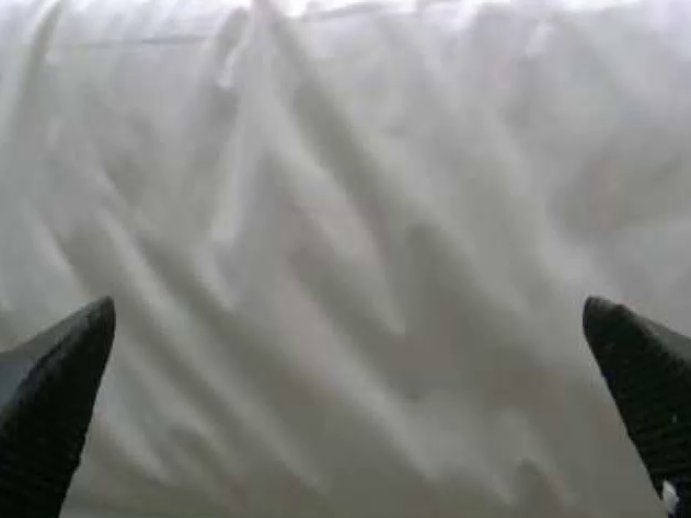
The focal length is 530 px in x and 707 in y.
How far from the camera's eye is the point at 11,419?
0.076 m

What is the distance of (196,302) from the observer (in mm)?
316

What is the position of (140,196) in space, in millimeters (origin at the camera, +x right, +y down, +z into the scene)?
(-126, -29, 319)

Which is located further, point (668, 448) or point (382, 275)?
point (382, 275)

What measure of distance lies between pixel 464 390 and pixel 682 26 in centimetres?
17.4

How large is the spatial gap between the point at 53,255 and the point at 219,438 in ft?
0.459

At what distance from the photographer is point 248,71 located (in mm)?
305

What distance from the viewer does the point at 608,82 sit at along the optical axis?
0.926 ft

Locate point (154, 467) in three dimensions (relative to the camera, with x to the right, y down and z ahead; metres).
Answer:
(-0.127, 0.104, 0.337)

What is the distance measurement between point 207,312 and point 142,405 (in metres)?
0.069

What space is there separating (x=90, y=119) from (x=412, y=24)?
0.197m

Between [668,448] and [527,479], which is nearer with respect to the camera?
[668,448]

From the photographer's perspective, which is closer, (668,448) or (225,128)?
(668,448)

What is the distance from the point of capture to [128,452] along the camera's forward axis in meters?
0.338

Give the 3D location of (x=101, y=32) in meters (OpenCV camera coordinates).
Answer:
(-0.149, -0.103, 0.318)

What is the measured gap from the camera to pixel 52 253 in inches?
12.95

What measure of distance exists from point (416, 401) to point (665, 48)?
183mm

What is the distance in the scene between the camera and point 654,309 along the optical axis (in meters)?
0.277

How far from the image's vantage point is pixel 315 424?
0.316 m

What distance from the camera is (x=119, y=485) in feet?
1.133

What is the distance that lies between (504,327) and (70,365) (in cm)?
24.0
